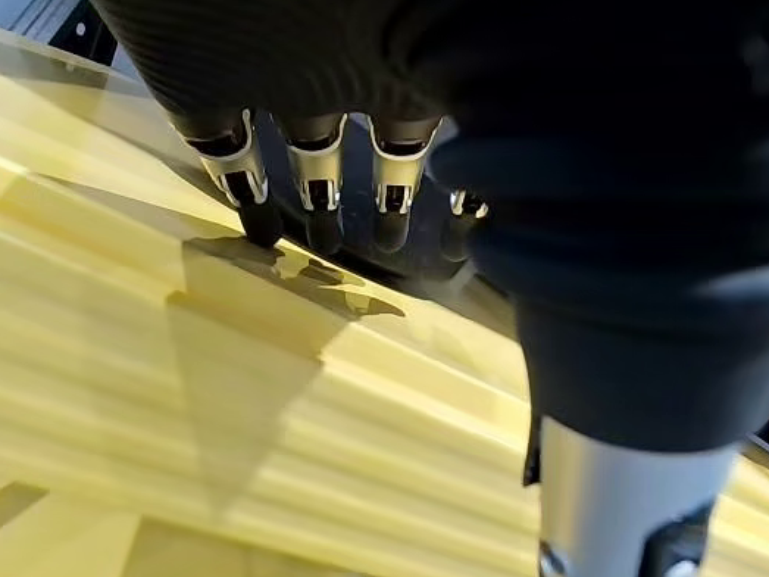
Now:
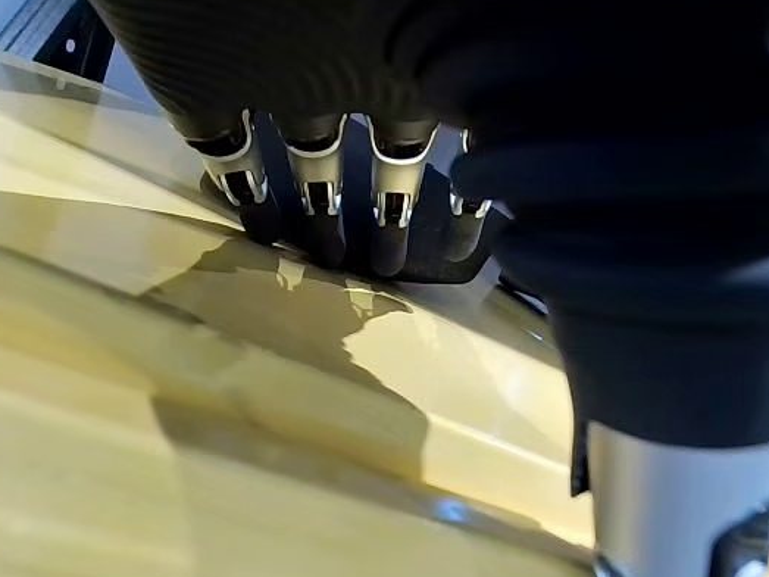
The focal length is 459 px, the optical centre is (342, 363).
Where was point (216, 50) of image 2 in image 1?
on the gripper
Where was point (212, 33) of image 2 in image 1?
on the gripper
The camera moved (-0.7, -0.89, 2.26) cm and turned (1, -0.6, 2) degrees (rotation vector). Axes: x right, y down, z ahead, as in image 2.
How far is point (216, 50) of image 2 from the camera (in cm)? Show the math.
In image 1: it moves with the camera, so can't triangulate
Depth by eye ≈ 6.8 cm
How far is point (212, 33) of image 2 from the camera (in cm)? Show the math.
In image 1: it moves with the camera, so can't triangulate
Depth by eye ≈ 6.5 cm
